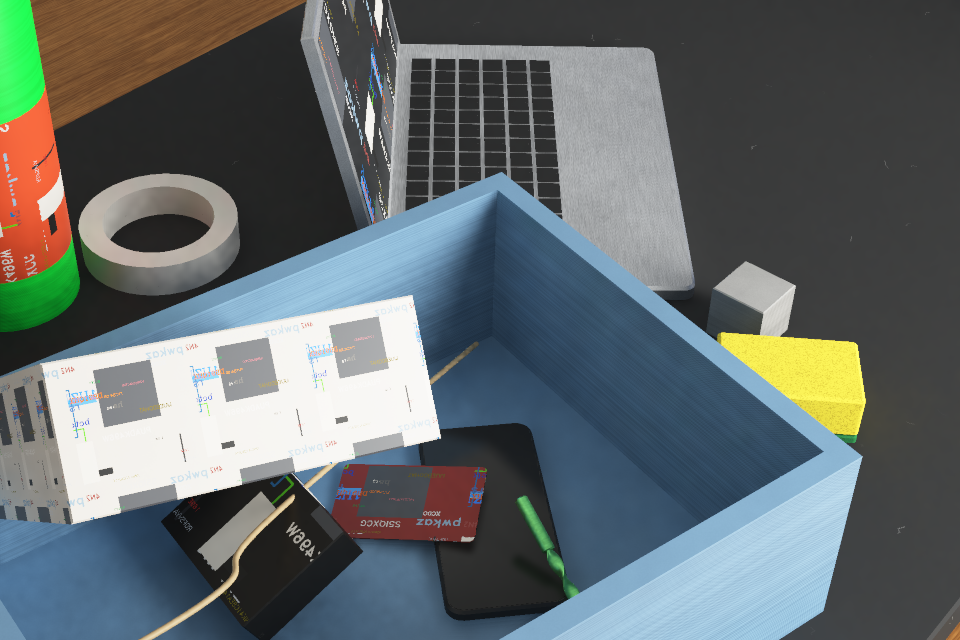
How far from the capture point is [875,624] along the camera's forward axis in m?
0.867

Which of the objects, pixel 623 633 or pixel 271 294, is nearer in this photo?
pixel 623 633

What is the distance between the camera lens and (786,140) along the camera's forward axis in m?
1.227

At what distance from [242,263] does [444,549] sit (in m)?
0.304

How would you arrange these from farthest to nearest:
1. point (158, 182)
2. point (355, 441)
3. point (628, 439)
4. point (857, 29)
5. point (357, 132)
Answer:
point (857, 29)
point (158, 182)
point (357, 132)
point (628, 439)
point (355, 441)

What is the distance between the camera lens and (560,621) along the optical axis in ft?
2.333

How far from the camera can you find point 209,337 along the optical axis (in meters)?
0.667

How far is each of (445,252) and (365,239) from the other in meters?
0.063

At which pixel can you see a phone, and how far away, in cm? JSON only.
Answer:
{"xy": [502, 534], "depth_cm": 89.5}

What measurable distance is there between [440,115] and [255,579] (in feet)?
1.611

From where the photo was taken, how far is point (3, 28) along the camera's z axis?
91.0 cm

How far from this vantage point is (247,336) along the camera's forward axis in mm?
674

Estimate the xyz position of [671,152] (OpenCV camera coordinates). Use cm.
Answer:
(14.4, -12.6, 119.3)

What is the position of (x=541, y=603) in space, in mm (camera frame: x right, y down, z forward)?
(33, 153, 858)

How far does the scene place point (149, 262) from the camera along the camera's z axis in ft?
3.460

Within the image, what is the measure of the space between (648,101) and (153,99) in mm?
389

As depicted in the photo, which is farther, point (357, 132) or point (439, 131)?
point (439, 131)

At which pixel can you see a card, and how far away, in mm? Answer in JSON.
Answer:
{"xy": [410, 502], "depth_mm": 910}

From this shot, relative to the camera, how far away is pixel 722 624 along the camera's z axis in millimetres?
803
